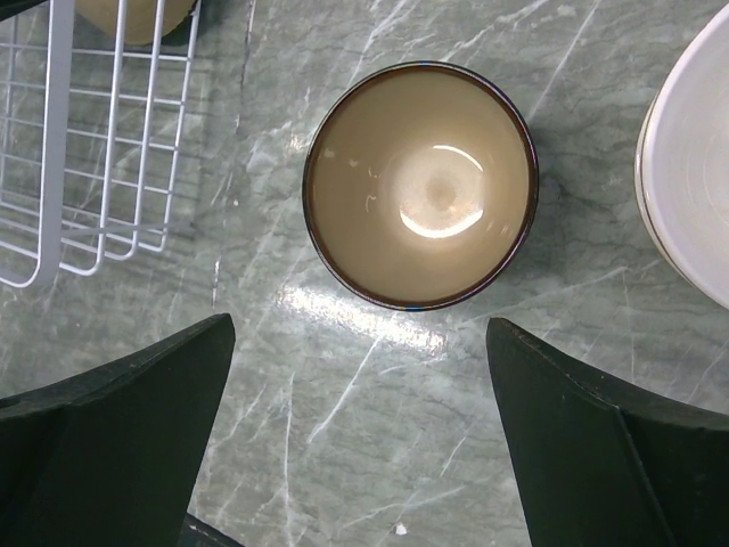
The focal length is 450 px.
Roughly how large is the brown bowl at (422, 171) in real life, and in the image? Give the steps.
Real span: about 11.0 cm
Edges: (420, 62), (420, 309)
Span in pixels = 309 - 62 = 247 px
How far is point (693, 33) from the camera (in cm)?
20.6
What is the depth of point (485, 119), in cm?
20.3
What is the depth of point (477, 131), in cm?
21.7
